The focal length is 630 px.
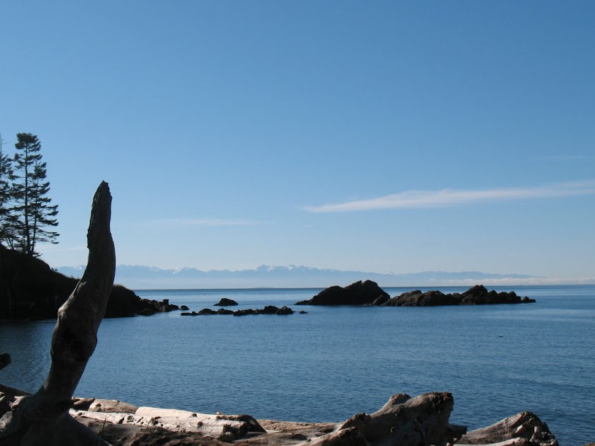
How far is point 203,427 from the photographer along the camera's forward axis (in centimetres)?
893

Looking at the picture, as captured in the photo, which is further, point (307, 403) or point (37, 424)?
point (307, 403)

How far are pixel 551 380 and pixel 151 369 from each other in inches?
828

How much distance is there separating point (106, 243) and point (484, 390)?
931 inches

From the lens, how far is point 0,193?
71.3 m

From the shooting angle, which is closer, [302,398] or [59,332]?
[59,332]

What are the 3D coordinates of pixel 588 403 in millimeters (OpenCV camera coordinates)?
(11001, 6842, 24257)

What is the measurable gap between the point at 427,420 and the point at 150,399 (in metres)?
20.1

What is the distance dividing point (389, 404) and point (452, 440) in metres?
1.07

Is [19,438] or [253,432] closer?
[19,438]

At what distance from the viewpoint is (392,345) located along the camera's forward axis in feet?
162

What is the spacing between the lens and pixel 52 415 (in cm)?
685

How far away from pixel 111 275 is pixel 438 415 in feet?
13.8

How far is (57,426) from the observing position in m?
6.88

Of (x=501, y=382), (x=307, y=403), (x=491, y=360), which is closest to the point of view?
(x=307, y=403)

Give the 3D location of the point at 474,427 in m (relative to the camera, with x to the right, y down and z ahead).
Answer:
(5.34, 6.18, 19.23)

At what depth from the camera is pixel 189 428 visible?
9.24 m

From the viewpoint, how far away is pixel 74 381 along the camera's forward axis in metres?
6.96

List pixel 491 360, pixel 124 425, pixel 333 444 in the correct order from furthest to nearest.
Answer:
pixel 491 360, pixel 124 425, pixel 333 444

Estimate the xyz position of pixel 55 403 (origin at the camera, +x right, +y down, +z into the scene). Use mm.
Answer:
(-2657, 1981, 6862)

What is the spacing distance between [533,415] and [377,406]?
41.8 ft

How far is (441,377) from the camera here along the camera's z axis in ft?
103

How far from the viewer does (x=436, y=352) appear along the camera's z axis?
43494 mm
